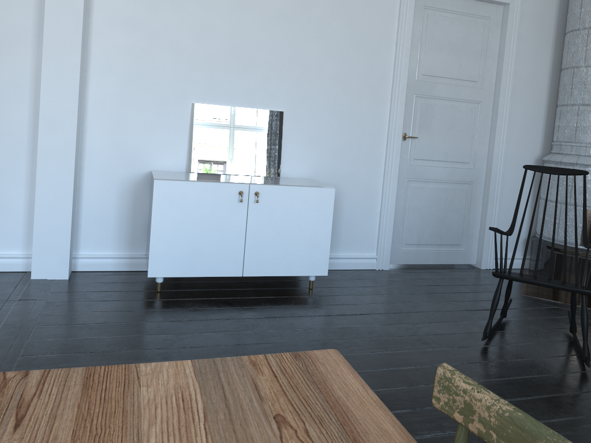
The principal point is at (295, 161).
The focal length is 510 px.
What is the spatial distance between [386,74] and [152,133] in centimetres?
191

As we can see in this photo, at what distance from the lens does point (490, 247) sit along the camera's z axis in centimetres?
456

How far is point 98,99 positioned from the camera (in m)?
3.50

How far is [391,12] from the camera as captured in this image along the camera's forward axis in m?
4.11

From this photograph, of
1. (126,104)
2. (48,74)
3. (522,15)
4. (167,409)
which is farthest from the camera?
(522,15)

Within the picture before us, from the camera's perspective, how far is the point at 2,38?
3300mm

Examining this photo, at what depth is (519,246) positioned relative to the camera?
15.4 feet

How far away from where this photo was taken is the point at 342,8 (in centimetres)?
398

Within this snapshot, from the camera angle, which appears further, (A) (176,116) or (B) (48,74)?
(A) (176,116)

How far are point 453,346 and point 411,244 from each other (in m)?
1.66

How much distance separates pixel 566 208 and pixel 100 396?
3248 millimetres

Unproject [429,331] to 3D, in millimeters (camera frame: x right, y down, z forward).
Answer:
(783, 998, 2965)

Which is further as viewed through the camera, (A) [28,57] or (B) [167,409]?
(A) [28,57]

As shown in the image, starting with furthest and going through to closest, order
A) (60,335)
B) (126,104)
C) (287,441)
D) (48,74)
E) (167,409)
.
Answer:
1. (126,104)
2. (48,74)
3. (60,335)
4. (167,409)
5. (287,441)

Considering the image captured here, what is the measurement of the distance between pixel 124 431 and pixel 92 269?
3183mm

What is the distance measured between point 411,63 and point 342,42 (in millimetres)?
663

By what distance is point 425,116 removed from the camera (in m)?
4.34

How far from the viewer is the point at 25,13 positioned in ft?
10.9

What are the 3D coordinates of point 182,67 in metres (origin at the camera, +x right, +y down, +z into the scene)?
(-0.81, -0.67, 3.66)

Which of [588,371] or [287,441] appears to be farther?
[588,371]

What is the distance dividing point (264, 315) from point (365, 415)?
236 cm

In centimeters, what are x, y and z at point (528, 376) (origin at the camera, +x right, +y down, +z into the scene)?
(114, 106, 249)

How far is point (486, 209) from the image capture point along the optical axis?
4533 millimetres
